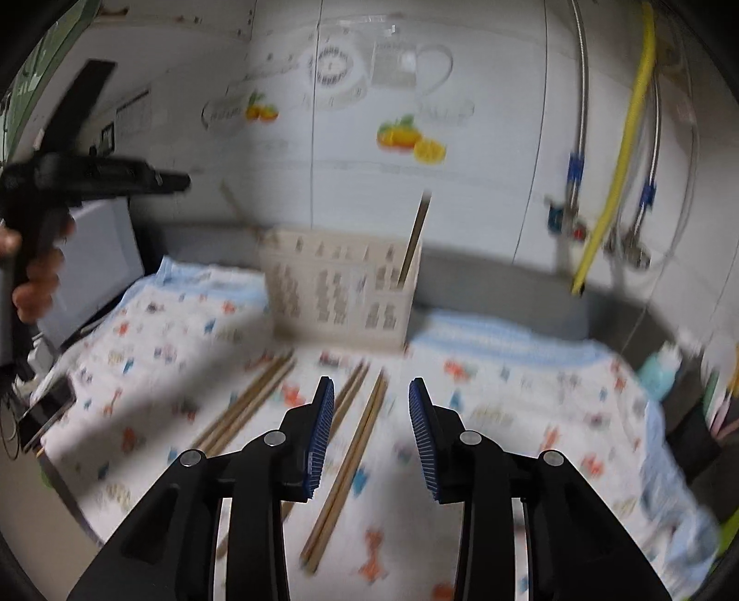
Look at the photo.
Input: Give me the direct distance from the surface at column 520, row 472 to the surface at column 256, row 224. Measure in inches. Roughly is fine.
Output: about 21 in
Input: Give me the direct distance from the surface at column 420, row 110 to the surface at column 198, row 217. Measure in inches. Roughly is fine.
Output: about 18 in
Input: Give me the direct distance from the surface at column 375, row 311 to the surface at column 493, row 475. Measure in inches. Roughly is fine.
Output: about 11 in
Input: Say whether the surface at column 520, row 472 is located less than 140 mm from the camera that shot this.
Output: yes
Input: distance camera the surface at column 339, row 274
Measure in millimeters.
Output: about 315 mm
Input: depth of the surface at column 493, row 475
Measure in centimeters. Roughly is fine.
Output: about 6 cm
